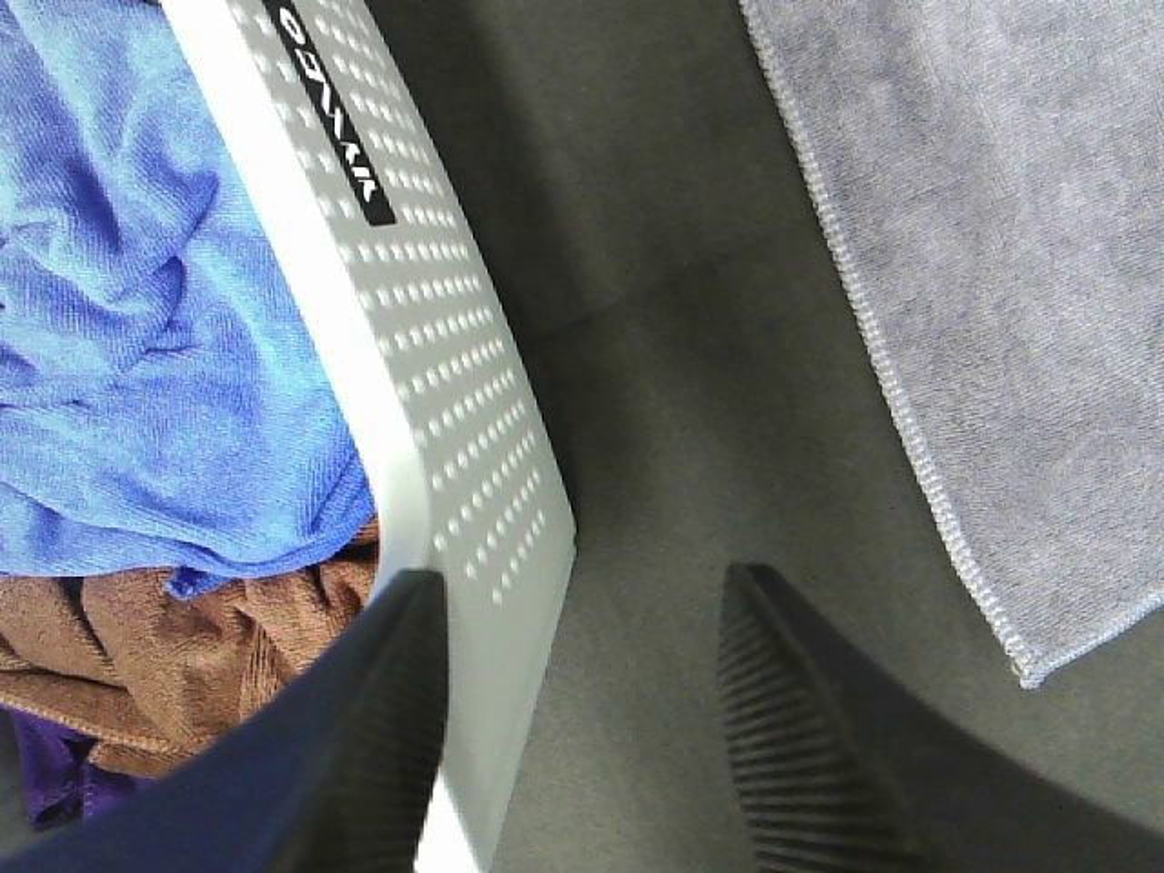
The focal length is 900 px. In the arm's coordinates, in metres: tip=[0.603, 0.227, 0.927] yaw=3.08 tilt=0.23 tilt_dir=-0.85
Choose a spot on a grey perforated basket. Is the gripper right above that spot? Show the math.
Grey perforated basket: pixel (317, 117)
Spot straight below the gripper: (661, 379)
Error right in the picture: about -0.066 m
Error up in the picture: about 0.073 m
Picture right, in the arm's axes = (cos(yaw), sin(yaw)) = (cos(3.08), sin(3.08)) = (-0.998, 0.062)
Picture up, in the arm's axes = (-sin(yaw), cos(yaw)) = (-0.062, -0.998)
Move = error right * picture right + error up * picture up = -0.066 * (-0.998, 0.062) + 0.073 * (-0.062, -0.998) = (0.061, -0.077) m
Target = tip + move = (0.603, 0.227) + (0.061, -0.077) = (0.664, 0.150) m
Distance to move = sqrt(0.061^2 + (-0.077)^2) = 0.098 m
Lined up (within 0.02 m)? 0.098 >= 0.02, so no
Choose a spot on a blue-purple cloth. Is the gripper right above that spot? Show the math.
Blue-purple cloth: pixel (66, 790)
Spot straight below the gripper: (661, 379)
Error right in the picture: about -0.202 m
Error up in the picture: about -0.149 m
Picture right, in the arm's axes = (cos(yaw), sin(yaw)) = (cos(3.08), sin(3.08)) = (-0.998, 0.062)
Picture up, in the arm's axes = (-sin(yaw), cos(yaw)) = (-0.062, -0.998)
Move = error right * picture right + error up * picture up = -0.202 * (-0.998, 0.062) + (-0.149) * (-0.062, -0.998) = (0.211, 0.136) m
Target = tip + move = (0.603, 0.227) + (0.211, 0.136) = (0.814, 0.363) m
Distance to move = sqrt(0.211^2 + 0.136^2) = 0.251 m
Lined up (within 0.02 m)? 0.251 >= 0.02, so no
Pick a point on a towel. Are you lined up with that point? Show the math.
Towel: pixel (151, 673)
Spot straight below the gripper: (661, 379)
Error right in the picture: about -0.146 m
Error up in the picture: about -0.083 m
Picture right, in the arm's axes = (cos(yaw), sin(yaw)) = (cos(3.08), sin(3.08)) = (-0.998, 0.062)
Picture up, in the arm's axes = (-sin(yaw), cos(yaw)) = (-0.062, -0.998)
Move = error right * picture right + error up * picture up = -0.146 * (-0.998, 0.062) + (-0.083) * (-0.062, -0.998) = (0.151, 0.074) m
Target = tip + move = (0.603, 0.227) + (0.151, 0.074) = (0.754, 0.301) m
Distance to move = sqrt(0.151^2 + 0.074^2) = 0.168 m
Lined up (within 0.02 m)? 0.168 >= 0.02, so no
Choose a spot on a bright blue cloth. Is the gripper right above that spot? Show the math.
Bright blue cloth: pixel (175, 435)
Spot straight below the gripper: (661, 379)
Error right in the picture: about -0.142 m
Error up in the picture: about -0.013 m
Picture right, in the arm's axes = (cos(yaw), sin(yaw)) = (cos(3.08), sin(3.08)) = (-0.998, 0.062)
Picture up, in the arm's axes = (-sin(yaw), cos(yaw)) = (-0.062, -0.998)
Move = error right * picture right + error up * picture up = -0.142 * (-0.998, 0.062) + (-0.013) * (-0.062, -0.998) = (0.143, 0.004) m
Target = tip + move = (0.603, 0.227) + (0.143, 0.004) = (0.746, 0.231) m
Distance to move = sqrt(0.143^2 + 0.004^2) = 0.143 m
Lined up (within 0.02 m)? 0.143 >= 0.02, so no
